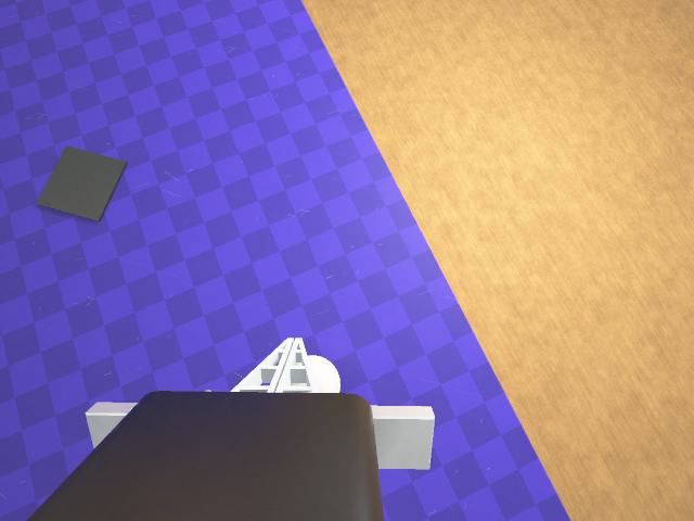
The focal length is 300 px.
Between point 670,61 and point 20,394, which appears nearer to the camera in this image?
point 20,394

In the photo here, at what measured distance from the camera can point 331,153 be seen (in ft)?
1.255

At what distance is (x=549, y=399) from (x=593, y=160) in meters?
1.042

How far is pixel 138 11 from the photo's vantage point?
1.398ft

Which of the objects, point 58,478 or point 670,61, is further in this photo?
point 670,61

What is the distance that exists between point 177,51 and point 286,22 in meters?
0.156

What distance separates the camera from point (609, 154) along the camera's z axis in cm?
133.9

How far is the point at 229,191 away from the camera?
0.370m

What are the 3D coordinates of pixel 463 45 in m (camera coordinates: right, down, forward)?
(0.563, -1.040, 1.456)

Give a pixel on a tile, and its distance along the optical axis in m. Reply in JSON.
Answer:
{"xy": [82, 183], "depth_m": 0.367}

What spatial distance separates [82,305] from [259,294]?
199 mm

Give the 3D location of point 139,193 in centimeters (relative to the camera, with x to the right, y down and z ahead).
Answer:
(-25.4, -8.2, 36.9)

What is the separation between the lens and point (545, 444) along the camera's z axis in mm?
1092

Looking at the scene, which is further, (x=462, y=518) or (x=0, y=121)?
(x=0, y=121)

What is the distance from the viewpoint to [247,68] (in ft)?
1.338

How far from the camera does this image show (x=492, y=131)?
1.358 meters

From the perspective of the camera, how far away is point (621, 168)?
1325mm

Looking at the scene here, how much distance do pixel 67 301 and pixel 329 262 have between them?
298 millimetres
